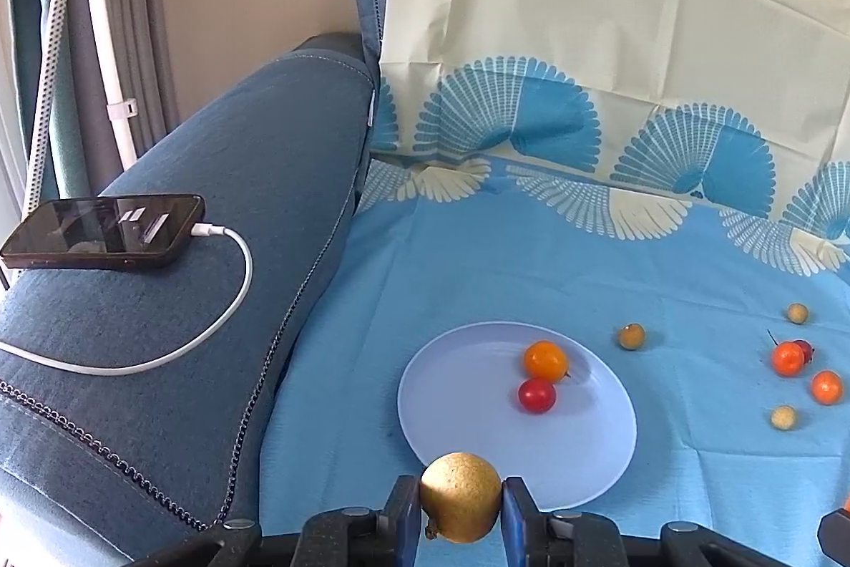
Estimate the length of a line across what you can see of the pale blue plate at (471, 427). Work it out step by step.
True span: about 19.5 cm
Edge pixels: (405, 367), (633, 451)
Apparent span = sqrt((633 - 405)^2 + (451 - 367)^2) = 243 px
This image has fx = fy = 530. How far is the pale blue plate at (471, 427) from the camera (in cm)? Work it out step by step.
Depth = focal length * true span / apparent span = 530 * 19.5 / 243 = 42.5 cm
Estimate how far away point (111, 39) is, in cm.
52.3
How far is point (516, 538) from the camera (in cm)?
11.3
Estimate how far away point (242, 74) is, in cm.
83.1
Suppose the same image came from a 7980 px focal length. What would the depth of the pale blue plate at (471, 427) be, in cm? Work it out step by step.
Depth = focal length * true span / apparent span = 7980 * 19.5 / 243 = 640.4 cm
